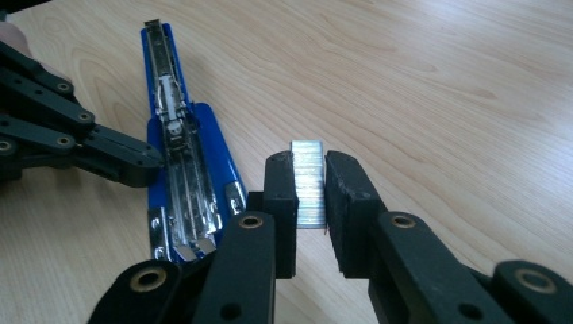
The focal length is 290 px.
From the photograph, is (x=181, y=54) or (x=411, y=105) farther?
(x=181, y=54)

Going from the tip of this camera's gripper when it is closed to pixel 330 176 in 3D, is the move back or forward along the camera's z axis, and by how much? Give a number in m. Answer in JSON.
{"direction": "back", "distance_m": 0.025}

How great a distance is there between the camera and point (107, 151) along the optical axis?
0.501 ft

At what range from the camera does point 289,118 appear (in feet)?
0.735

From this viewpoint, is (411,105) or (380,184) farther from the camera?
(411,105)

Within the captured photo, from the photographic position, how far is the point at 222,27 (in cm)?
31.2

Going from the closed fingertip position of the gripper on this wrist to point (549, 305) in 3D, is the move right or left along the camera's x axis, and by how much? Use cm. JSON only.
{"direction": "right", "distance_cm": 3.5}

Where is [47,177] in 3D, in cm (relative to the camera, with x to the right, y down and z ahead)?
(-16.5, 1.1, 20.2)

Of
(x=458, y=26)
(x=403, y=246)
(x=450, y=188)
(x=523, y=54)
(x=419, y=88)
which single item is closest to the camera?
(x=403, y=246)

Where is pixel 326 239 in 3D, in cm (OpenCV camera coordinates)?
(2.3, 4.4, 16.4)

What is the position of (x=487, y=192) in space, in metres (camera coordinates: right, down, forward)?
(0.121, 0.019, 0.176)

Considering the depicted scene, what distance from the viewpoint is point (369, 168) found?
19.2 centimetres

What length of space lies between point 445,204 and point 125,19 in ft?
1.232

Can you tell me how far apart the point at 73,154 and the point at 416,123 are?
215mm

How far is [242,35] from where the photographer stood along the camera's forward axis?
0.983 feet

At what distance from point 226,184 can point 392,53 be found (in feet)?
0.651

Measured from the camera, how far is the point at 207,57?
0.917 feet

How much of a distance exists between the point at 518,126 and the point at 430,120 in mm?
60

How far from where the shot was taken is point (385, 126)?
0.213 metres

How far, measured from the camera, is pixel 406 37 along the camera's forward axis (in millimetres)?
282

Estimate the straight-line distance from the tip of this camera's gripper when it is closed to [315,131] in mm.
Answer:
106

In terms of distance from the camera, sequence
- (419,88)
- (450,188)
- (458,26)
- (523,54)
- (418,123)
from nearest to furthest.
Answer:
1. (450,188)
2. (418,123)
3. (419,88)
4. (523,54)
5. (458,26)

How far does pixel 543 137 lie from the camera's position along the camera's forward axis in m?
0.200

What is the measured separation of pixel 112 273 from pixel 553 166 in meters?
0.271

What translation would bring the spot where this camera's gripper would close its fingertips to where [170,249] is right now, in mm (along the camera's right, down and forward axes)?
(-67, 38, 35)

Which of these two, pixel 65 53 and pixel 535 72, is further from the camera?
pixel 65 53

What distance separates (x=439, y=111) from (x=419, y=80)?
3.8 cm
